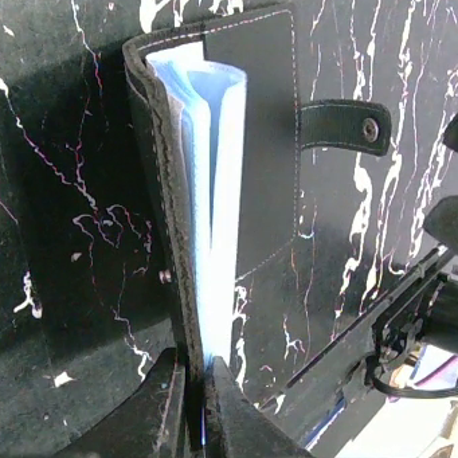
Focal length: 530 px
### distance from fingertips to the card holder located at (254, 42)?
0.117 m

